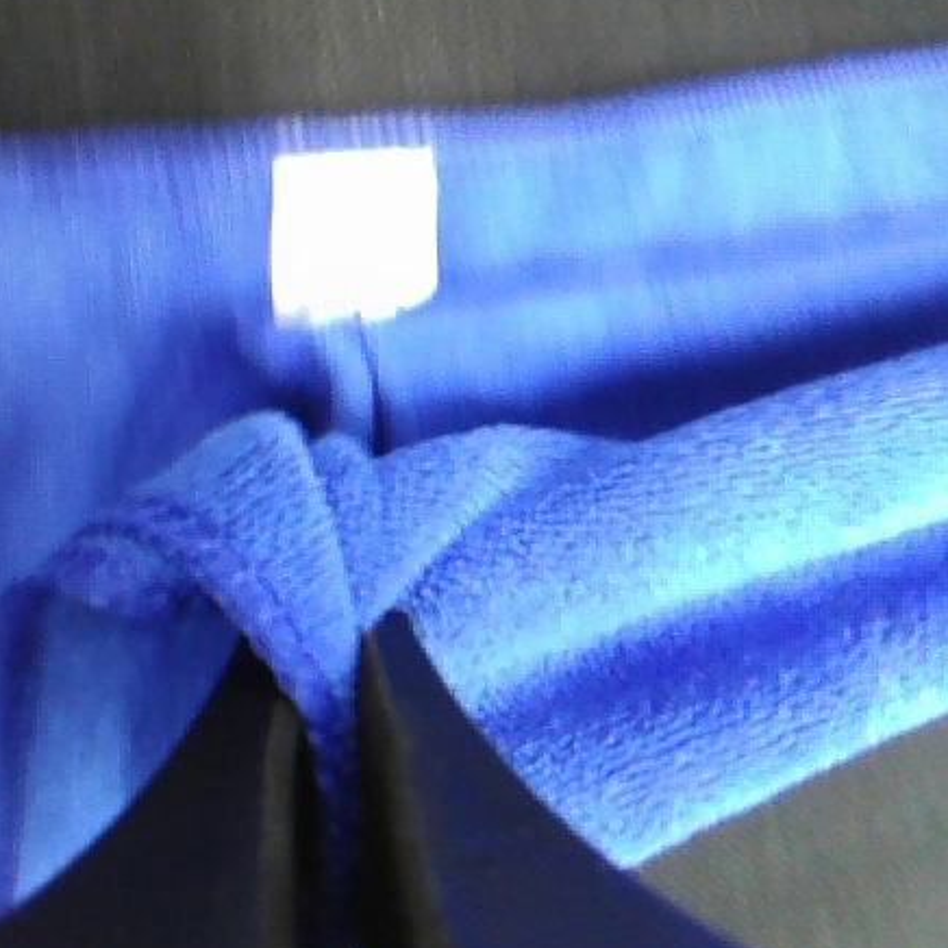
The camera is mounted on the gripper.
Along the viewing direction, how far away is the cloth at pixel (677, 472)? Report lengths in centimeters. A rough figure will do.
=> 17 cm
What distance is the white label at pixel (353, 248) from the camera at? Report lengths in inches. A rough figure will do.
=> 6 in
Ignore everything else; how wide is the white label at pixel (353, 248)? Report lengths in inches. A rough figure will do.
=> 1 in
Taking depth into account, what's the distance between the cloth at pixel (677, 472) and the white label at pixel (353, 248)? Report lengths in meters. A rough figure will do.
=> 0.06 m
